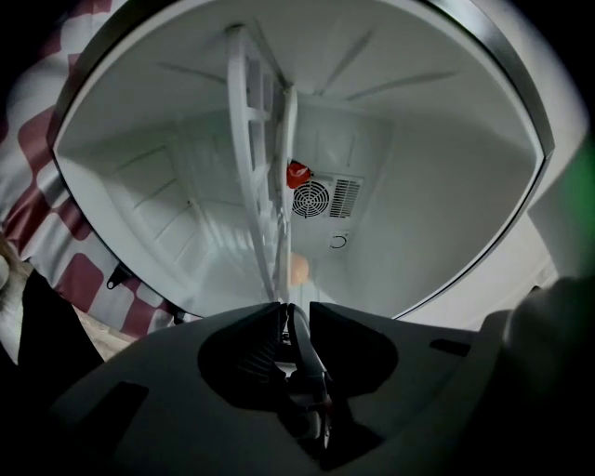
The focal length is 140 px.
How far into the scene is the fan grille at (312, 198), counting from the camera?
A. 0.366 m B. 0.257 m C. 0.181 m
B. 0.257 m
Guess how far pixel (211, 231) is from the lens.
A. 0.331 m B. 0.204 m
A. 0.331 m
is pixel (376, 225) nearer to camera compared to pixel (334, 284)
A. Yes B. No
A. Yes
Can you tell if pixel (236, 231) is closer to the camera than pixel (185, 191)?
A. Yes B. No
B. No
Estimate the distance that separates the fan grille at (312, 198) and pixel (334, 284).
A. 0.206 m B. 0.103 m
A. 0.206 m
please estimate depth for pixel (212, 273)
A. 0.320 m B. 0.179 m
A. 0.320 m
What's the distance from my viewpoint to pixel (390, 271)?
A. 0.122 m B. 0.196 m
B. 0.196 m
